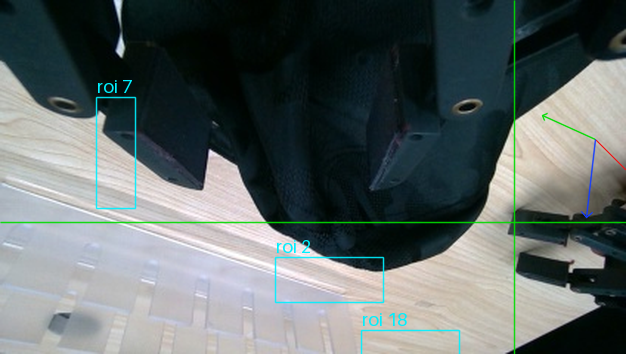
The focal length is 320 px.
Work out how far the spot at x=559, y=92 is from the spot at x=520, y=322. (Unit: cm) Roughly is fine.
~35cm
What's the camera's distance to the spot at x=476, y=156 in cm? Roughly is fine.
~18cm
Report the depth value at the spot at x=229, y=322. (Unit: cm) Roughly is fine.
~24cm
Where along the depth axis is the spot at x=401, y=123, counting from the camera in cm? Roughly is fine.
~7cm
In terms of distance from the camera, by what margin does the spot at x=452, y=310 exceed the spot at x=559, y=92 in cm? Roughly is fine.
~17cm
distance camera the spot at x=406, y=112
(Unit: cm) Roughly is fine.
~7cm
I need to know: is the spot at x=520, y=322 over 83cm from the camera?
Nope
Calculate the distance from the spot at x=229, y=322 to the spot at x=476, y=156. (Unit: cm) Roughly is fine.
~20cm
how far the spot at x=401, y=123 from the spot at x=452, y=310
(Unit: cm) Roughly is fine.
~38cm
